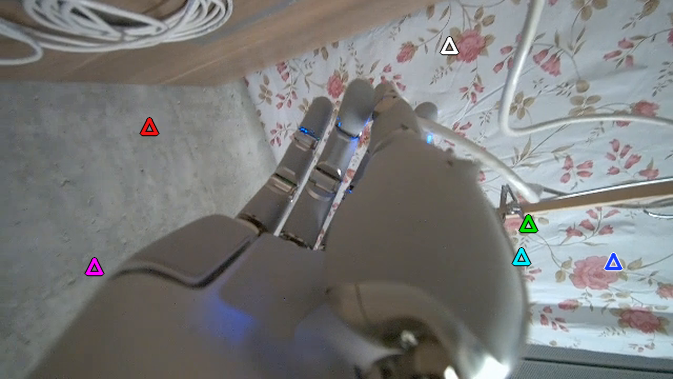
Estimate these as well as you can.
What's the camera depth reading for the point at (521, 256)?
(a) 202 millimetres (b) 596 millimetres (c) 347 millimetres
(b)
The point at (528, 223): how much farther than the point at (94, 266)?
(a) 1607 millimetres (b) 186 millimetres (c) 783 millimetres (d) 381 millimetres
(b)
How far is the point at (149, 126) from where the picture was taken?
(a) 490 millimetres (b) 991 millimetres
(a)
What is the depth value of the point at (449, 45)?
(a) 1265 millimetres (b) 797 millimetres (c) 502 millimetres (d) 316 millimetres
(c)
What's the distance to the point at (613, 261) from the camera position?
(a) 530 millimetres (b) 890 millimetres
(a)
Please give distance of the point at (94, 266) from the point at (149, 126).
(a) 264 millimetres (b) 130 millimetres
(a)
